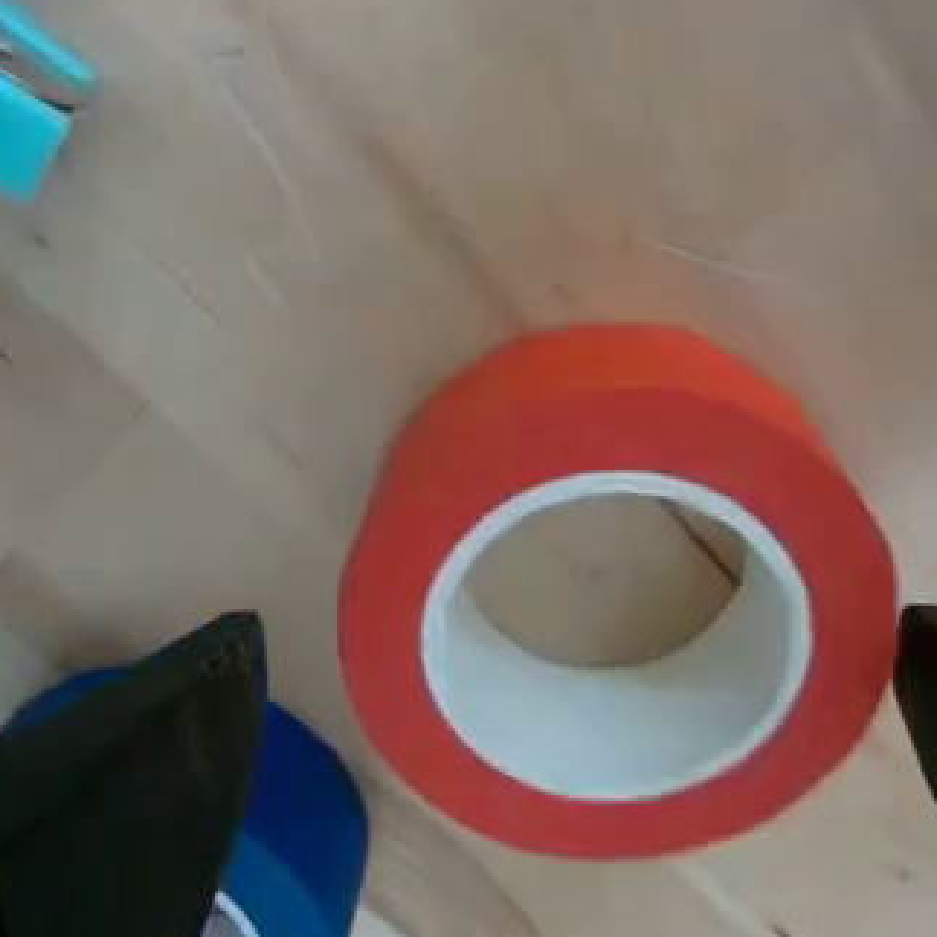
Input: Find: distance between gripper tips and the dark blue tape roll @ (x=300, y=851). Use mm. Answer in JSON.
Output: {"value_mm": 50}
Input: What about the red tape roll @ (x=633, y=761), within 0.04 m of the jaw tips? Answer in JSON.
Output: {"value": true}
